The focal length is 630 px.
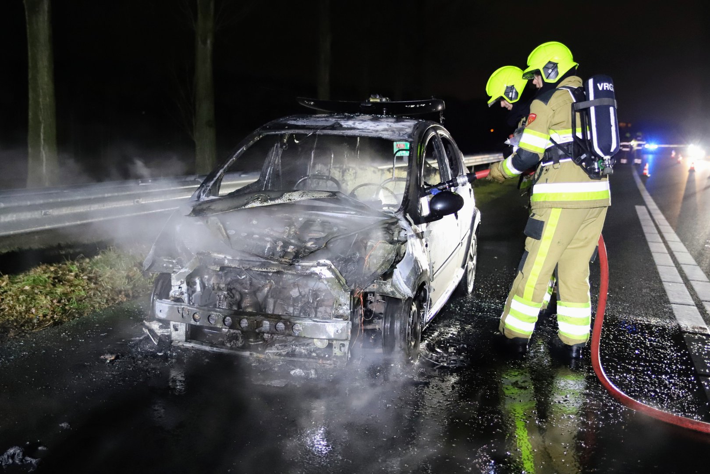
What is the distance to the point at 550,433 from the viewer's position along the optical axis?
11.6 ft

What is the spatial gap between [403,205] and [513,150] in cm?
126

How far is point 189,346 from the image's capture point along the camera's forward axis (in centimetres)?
412

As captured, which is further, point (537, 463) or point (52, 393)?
point (52, 393)

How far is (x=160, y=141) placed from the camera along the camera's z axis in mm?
26922

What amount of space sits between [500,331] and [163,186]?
13.6 ft

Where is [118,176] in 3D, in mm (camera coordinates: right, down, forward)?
(-7820, -2011, 20859)

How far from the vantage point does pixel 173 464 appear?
119 inches

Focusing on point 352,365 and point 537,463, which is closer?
point 537,463

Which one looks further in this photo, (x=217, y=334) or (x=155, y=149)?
(x=155, y=149)

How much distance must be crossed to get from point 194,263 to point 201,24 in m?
9.44

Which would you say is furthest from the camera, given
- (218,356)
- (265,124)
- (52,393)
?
(265,124)

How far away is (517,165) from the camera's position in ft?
15.5

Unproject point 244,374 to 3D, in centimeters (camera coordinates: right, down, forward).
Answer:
(-74, 92, 422)

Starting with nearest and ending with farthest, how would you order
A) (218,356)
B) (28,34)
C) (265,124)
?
1. (218,356)
2. (265,124)
3. (28,34)

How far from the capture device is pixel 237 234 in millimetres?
4449

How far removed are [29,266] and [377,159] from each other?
3.47m

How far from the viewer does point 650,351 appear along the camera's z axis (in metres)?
4.97

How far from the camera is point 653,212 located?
13484mm

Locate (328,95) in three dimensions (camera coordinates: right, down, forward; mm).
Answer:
(-843, -4568, 20344)

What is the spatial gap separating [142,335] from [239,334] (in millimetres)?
1202

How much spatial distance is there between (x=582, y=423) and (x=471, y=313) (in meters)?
2.25

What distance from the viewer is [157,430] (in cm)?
337
